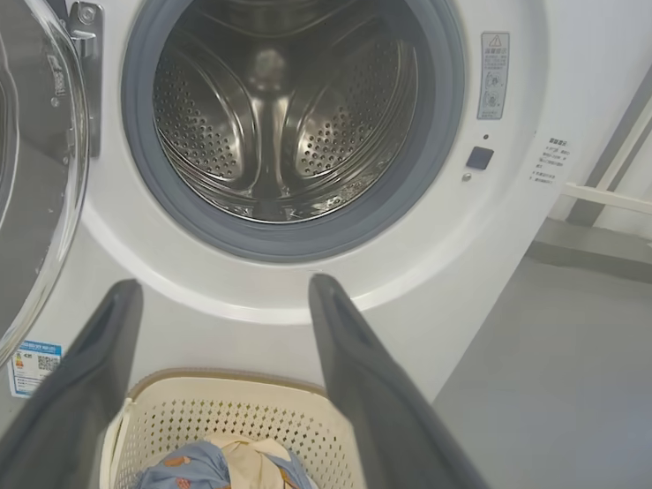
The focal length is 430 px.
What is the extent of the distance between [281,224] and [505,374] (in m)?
0.637

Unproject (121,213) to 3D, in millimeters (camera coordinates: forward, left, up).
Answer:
(420, 211, 31)

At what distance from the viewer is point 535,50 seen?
0.411 m

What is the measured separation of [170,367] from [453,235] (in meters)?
0.361

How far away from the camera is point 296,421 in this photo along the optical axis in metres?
0.566

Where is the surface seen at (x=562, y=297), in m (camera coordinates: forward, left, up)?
(1.302, -0.608, -0.138)

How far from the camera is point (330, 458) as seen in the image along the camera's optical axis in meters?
0.547

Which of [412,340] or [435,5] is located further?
[412,340]

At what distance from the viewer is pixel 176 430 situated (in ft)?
1.721

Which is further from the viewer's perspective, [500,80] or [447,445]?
[500,80]

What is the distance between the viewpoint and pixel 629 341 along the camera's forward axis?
119.8 cm

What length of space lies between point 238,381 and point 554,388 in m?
0.673

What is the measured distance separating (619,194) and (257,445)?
1.319m

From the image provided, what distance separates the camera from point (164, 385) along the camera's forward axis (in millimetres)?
495

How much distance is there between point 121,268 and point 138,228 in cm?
4.8

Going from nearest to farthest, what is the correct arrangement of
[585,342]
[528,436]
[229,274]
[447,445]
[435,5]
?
[447,445], [435,5], [229,274], [528,436], [585,342]

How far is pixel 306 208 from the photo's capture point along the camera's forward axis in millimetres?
511

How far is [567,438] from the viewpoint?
2.718ft

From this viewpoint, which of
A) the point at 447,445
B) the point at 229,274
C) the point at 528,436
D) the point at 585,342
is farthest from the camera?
the point at 585,342

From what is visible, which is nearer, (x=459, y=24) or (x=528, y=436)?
(x=459, y=24)

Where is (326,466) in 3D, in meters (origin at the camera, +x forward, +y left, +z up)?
(0.551, 0.003, -0.265)

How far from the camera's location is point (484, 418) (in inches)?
31.71

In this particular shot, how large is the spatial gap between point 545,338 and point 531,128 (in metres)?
0.771
